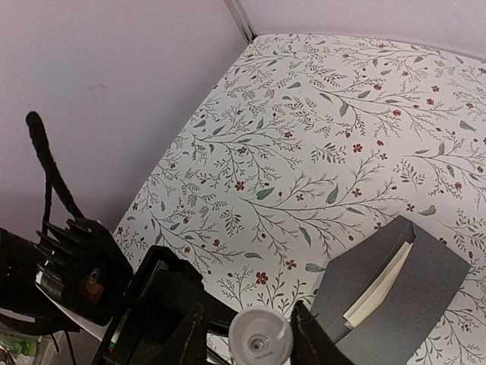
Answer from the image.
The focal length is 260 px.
A speaker who always confuses left and right asks for 'the right one' of the small white cap at column 260, row 338 and the envelope in this picture. Which do they actually want, the envelope or the small white cap at column 260, row 338?
Options: the envelope | the small white cap

the small white cap

Under the rule 'ignore the small white cap at column 260, row 338 unless it is the nearer of it and the envelope to the lens', is the small white cap at column 260, row 338 ignored?
Options: no | yes

no

Does nudging the envelope on its right side, as the camera sees it, move it closer or farther, relative to the small white cap at column 260, row 338?
Options: closer | farther

closer

Dragging both straight at the camera, does the small white cap at column 260, row 338 reach it after the envelope?
Options: no | yes

no

